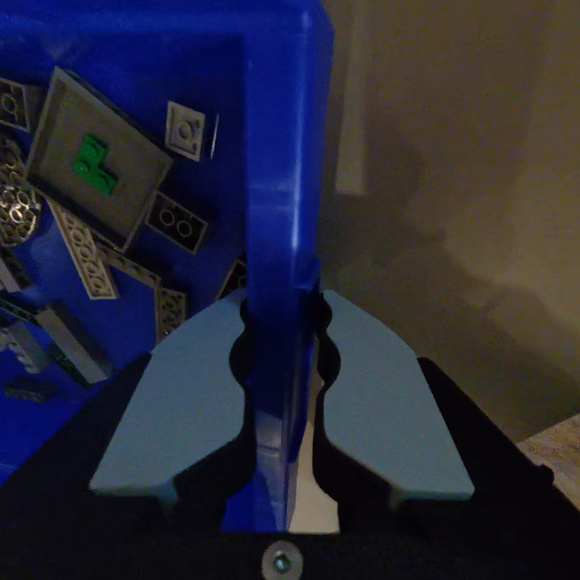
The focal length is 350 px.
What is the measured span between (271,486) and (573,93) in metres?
0.167

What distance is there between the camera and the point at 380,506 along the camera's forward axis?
57mm

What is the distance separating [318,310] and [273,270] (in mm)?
26

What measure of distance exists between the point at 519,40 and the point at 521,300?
0.083 meters

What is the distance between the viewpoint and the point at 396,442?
6.9 centimetres

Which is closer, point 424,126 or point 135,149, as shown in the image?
point 424,126

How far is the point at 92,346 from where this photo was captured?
0.647 ft

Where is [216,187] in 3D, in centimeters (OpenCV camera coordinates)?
(-2.9, -4.0, 14.5)

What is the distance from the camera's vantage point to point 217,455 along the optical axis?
65 millimetres

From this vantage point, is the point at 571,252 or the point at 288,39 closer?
the point at 288,39

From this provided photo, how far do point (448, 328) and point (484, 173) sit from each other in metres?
0.060

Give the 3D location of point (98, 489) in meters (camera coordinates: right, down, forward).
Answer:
(-0.033, 0.035, 0.059)

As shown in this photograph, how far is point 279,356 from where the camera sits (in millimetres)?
114

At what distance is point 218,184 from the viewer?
0.474 ft

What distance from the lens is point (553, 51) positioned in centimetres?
10.7

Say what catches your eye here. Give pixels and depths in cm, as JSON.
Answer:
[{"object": "bright blue bin", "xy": [280, 172], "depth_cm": 9.3}]

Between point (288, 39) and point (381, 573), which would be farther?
point (288, 39)

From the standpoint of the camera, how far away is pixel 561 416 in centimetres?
15.0
